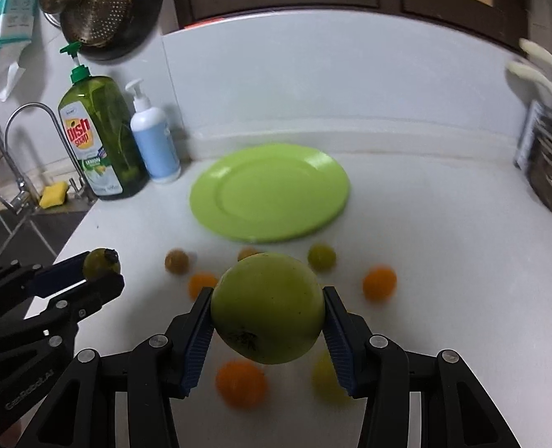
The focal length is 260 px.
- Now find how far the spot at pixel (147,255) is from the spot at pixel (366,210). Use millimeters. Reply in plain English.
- Measured point to point, the spot at pixel (366,210) and the spot at pixel (147,255) are 290mm apart.
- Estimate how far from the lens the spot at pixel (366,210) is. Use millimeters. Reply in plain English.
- The distance from the camera to the spot at pixel (366,210) is 321mm.
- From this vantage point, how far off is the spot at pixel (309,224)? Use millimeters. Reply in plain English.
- The camera sees the spot at pixel (309,224) at a depth of 286mm.
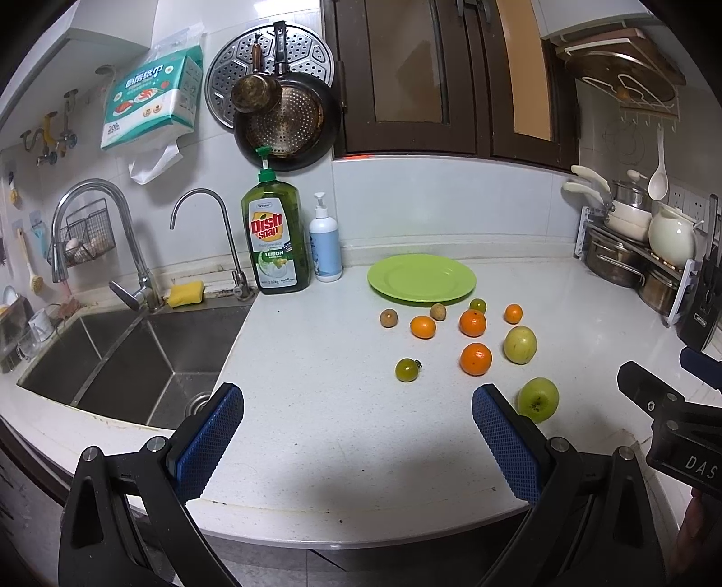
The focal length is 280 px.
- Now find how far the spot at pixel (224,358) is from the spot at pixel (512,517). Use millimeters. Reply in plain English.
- Measured point to point, the spot at pixel (512,517) and the spot at pixel (224,358) are 664mm apart.
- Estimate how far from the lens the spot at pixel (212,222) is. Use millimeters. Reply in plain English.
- The distance from the camera to the spot at pixel (212,222) is 586mm.
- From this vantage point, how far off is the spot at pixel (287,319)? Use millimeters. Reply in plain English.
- The camera sees the spot at pixel (287,319) at a depth of 472mm.
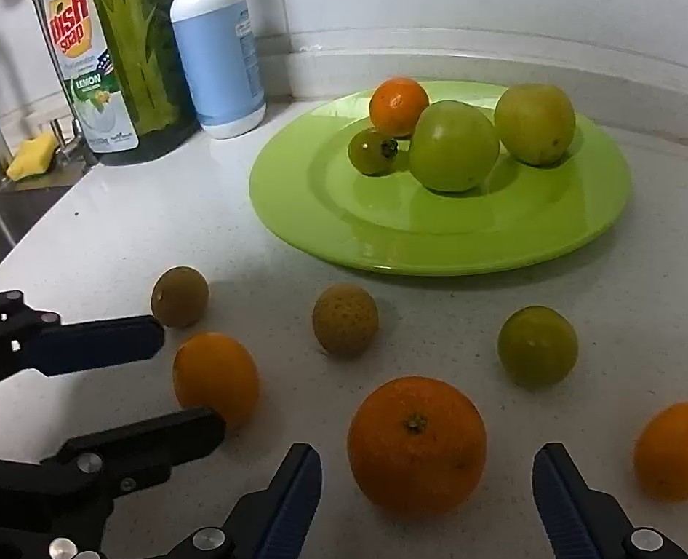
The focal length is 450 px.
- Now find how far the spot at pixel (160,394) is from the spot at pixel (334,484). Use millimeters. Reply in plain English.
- Measured point to point, the spot at pixel (334,484) and the spot at pixel (160,394) are 89mm apart.
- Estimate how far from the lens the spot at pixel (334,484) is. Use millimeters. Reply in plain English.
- The distance from the camera to the spot at pixel (334,484) is 140mm.
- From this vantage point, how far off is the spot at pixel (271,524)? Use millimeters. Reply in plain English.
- The camera sees the spot at pixel (271,524) at a depth of 81mm.
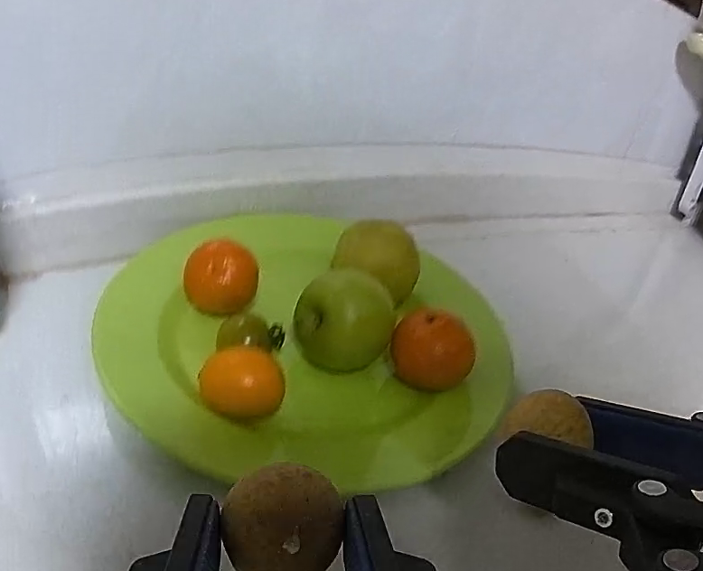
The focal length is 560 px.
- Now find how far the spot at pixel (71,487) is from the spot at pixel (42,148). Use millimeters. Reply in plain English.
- Measured point to point, the spot at pixel (42,148) and the spot at pixel (71,487) are 205mm apart.
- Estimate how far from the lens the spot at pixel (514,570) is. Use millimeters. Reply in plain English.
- The distance from the camera to the spot at pixel (514,570) is 204mm.
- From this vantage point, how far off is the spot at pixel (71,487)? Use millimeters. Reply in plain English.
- The camera sees the spot at pixel (71,487) at a depth of 199mm.
